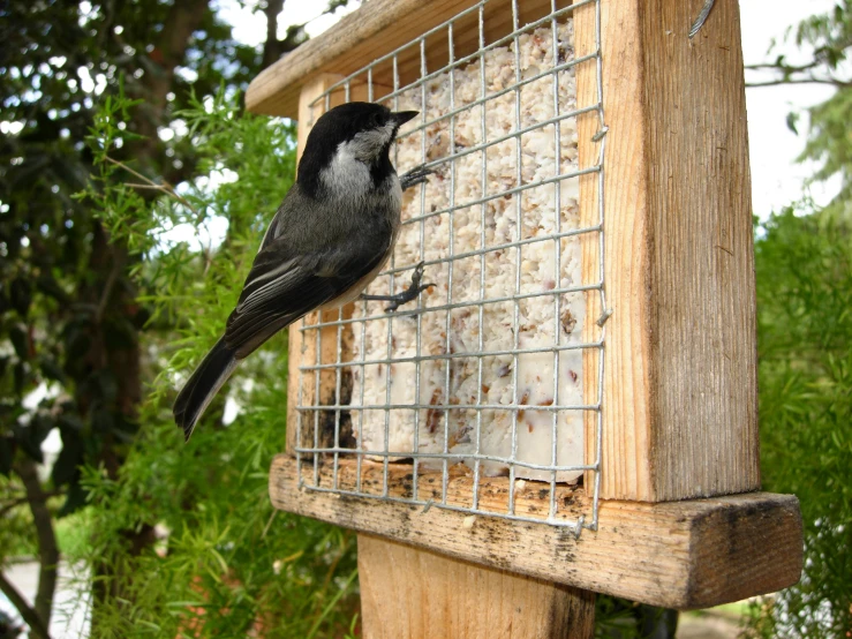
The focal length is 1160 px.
- Guess how far the wooden post near x=461, y=599 is from the lens.
A: 155 millimetres B: 336 millimetres
- B
- Depth reading at the point at x=592, y=503?
A: 186 millimetres B: 285 millimetres
- B
- How much is the distance from the wooden plank near x=593, y=561 to the point at x=530, y=325?
A: 125 millimetres B: 71 millimetres
- B
- What depth would a depth sensor at the camera report for the wooden plank near x=593, y=561?
A: 281 millimetres B: 139 millimetres
- A
